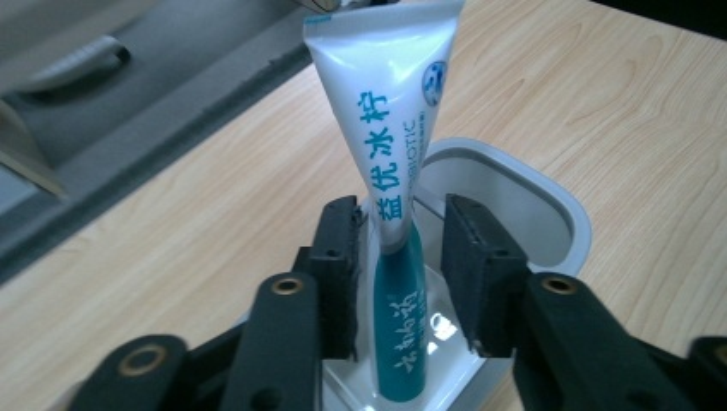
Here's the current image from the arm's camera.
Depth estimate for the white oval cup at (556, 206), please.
around 143 millimetres
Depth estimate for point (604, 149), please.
around 281 millimetres
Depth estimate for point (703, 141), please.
around 272 millimetres
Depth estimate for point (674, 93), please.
around 299 millimetres
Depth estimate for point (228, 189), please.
around 314 millimetres
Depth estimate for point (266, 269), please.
around 269 millimetres
